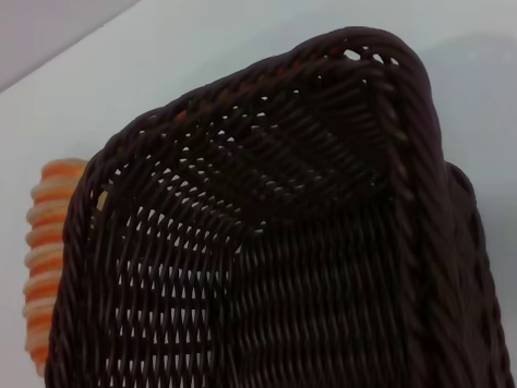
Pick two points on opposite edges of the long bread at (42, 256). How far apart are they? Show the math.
True size ≈ 12.3 cm
Edge pixels: (25, 344), (63, 159)
Size in pixels = √((63 - 25)² + (344 - 159)²) = 189 px
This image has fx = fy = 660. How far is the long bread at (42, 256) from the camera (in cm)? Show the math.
Depth = focal length · true size / size in pixels = 660 · 12.3 / 189 = 43.0 cm
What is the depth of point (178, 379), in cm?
31.5
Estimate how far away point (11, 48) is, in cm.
54.5
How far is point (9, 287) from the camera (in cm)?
50.8
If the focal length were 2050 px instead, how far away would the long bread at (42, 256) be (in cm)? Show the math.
Depth = focal length · true size / size in pixels = 2050 · 12.3 / 189 = 133.4 cm
